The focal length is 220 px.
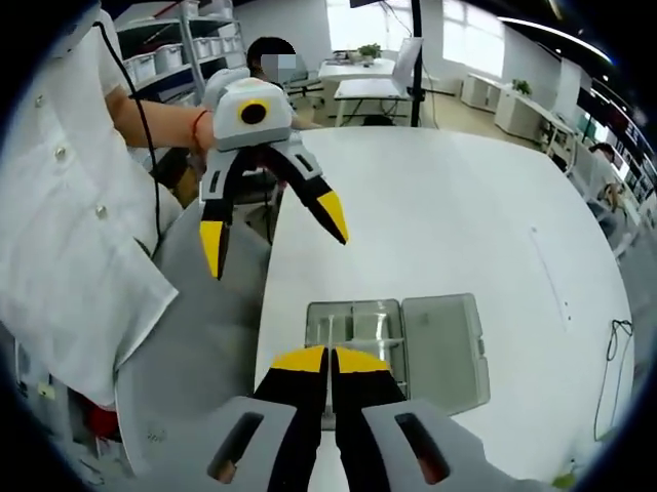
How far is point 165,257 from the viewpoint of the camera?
22.0cm

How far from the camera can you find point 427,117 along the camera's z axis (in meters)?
2.388

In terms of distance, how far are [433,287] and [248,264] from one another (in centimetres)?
29.9

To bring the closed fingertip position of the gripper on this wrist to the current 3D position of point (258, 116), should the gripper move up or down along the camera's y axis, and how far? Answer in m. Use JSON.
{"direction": "up", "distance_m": 0.179}

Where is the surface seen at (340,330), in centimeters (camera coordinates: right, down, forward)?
(1.5, 10.3, 26.6)

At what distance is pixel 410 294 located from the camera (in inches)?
12.00

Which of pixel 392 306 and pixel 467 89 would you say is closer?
pixel 392 306

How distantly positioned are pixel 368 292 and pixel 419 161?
39.6cm

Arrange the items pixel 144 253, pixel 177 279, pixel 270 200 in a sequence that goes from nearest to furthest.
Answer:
pixel 144 253, pixel 177 279, pixel 270 200

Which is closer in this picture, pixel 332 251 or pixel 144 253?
pixel 144 253

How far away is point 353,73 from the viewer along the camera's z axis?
4.890 ft

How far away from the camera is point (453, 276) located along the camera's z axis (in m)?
0.312

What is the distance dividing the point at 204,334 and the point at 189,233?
0.461ft

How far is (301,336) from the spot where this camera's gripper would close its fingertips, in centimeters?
17.6

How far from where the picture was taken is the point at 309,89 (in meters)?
3.363

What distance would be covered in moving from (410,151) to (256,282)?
20.45 inches

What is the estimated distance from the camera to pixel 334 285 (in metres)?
0.328

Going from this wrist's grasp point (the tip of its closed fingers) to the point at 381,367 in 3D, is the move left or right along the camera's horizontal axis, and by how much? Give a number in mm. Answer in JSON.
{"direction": "right", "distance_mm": 19}

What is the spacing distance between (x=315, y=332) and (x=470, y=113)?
433.0cm

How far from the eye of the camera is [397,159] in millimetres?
512

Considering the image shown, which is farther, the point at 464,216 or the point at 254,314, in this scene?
the point at 464,216

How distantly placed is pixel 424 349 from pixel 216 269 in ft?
0.809

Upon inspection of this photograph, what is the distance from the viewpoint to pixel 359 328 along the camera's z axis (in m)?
0.266

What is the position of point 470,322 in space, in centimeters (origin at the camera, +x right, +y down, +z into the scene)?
(19.4, 9.8, 24.0)

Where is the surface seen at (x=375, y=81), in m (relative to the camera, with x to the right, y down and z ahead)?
(0.205, -0.750, 0.730)

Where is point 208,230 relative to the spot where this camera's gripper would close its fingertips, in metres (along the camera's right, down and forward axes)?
(-0.102, -0.079, 0.032)

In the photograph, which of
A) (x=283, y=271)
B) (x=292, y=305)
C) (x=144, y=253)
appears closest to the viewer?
(x=144, y=253)
